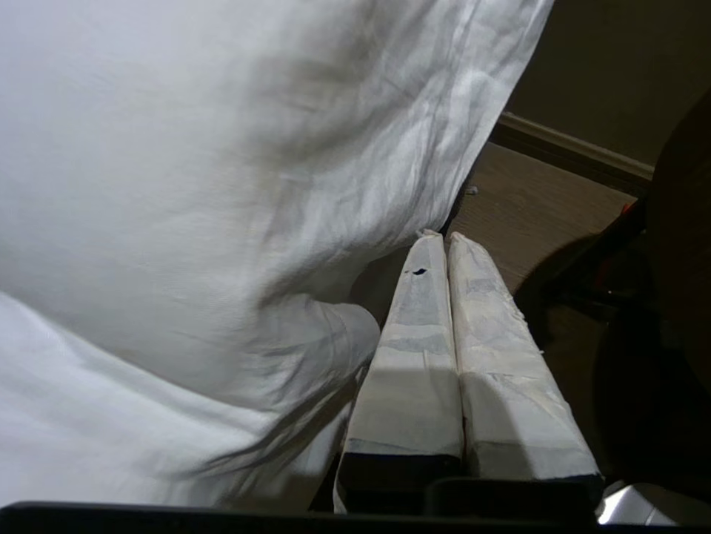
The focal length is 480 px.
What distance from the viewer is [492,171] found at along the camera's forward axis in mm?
906

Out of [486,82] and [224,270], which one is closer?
[224,270]

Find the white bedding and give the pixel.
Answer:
[185,185]

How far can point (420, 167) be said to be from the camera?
228 mm

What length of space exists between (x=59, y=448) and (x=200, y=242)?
0.104 meters

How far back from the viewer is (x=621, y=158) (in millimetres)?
831

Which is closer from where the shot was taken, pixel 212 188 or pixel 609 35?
pixel 212 188

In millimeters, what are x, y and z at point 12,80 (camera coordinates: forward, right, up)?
(159, -105, 57)

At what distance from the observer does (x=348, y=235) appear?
202 millimetres

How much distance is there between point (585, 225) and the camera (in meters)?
0.865

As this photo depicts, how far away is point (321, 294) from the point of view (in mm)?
229

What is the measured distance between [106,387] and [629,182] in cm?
92.4

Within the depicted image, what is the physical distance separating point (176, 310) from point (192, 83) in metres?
0.076

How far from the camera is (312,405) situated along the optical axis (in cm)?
24.1

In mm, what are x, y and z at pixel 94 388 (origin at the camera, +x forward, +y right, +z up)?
(202, -104, -49)

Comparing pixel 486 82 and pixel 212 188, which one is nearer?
pixel 212 188

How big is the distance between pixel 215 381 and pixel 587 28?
662mm

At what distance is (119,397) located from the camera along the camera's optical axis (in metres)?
0.203
